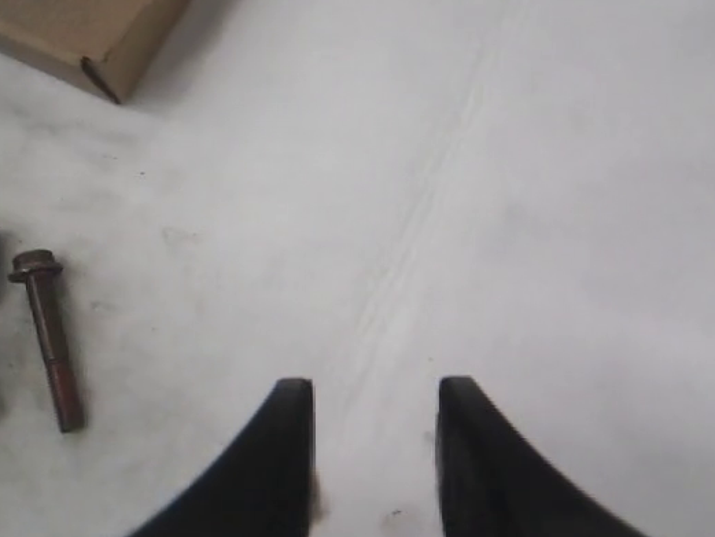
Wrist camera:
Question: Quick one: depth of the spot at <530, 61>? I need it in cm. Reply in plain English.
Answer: In this image, the depth of the spot at <530, 61> is roughly 31.4 centimeters.

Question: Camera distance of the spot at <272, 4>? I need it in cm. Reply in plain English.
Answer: The photo places the spot at <272, 4> at a depth of 32.3 centimeters.

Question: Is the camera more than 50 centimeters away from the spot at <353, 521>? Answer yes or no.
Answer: No.

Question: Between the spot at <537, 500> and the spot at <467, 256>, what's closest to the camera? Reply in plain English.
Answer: Between the spot at <537, 500> and the spot at <467, 256>, the one more in the foreground is the spot at <537, 500>.

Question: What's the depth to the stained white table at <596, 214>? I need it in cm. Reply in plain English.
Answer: The scene depth at the stained white table at <596, 214> is 29.7 centimeters.

